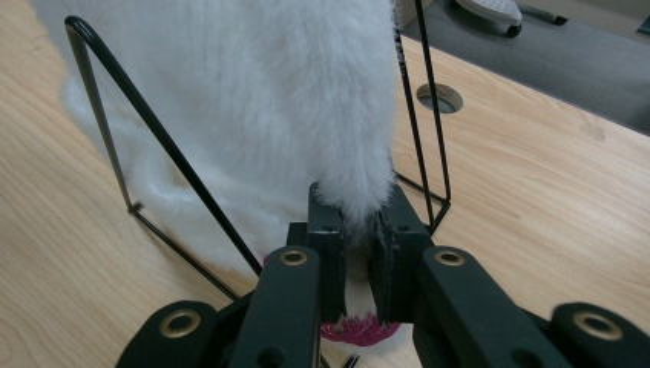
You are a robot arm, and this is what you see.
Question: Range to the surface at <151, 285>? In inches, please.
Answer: 8.5 inches

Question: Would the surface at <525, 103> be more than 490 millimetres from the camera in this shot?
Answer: no

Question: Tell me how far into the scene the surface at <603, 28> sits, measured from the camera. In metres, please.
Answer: 1.022 metres

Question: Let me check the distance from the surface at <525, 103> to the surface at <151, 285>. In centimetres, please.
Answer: 38.7 centimetres

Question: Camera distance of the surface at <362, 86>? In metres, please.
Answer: 0.082 metres

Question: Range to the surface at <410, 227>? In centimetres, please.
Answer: 8.0 centimetres

